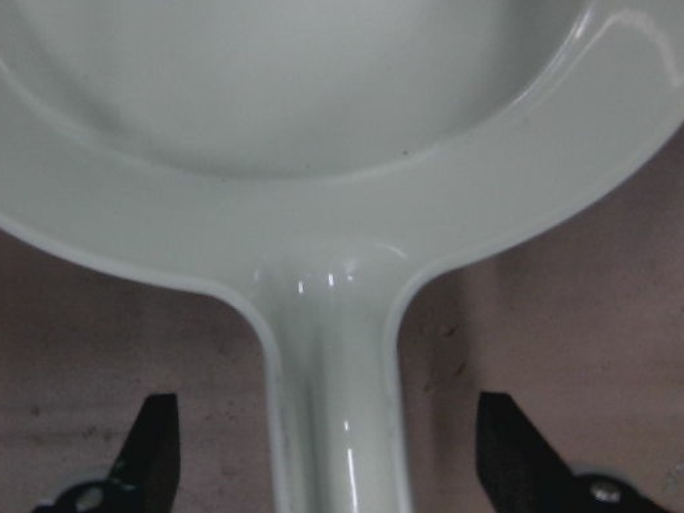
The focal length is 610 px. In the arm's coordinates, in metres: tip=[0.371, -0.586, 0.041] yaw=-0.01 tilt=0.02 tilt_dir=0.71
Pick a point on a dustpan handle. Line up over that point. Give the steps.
Dustpan handle: at (338, 408)
Spot straight below the gripper: (326, 418)
Offset right in the image ~ 0.000 m
Offset up in the image ~ 0.018 m
Image right, in the arm's axes = (cos(yaw), sin(yaw)) = (cos(-0.01), sin(-0.01)) = (1.000, -0.010)
Image up, in the arm's axes = (-sin(yaw), cos(yaw)) = (0.010, 1.000)
Move = offset right * image right + offset up * image up = 0.000 * (1.000, -0.010) + 0.018 * (0.010, 1.000) = (0.000, 0.018) m
Goal = tip + move = (0.371, -0.586) + (0.000, 0.018) = (0.371, -0.568) m
Distance to move = sqrt(0.000**2 + 0.018**2) = 0.018 m
Lined up before moving (within 0.02 m)? 0.018 < 0.02, so yes
